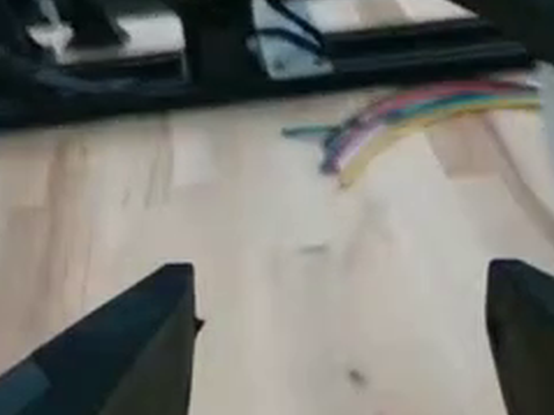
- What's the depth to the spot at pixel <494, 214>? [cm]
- Estimated at 45.8 cm.
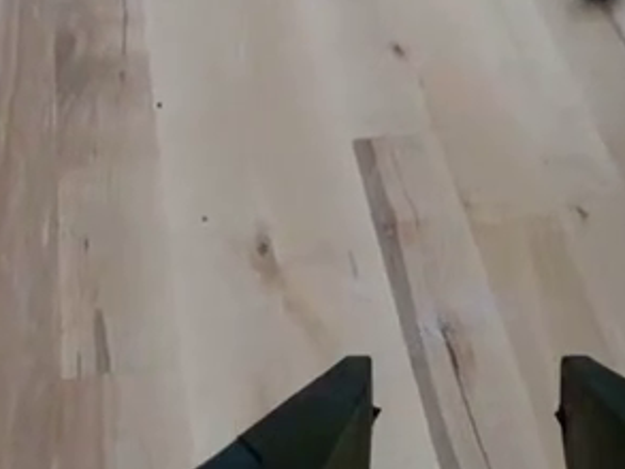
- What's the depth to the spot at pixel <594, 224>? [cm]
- Estimated at 31.9 cm.
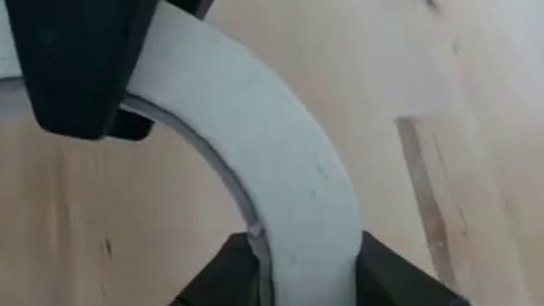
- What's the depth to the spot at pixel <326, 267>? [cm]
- Estimated at 8.7 cm.
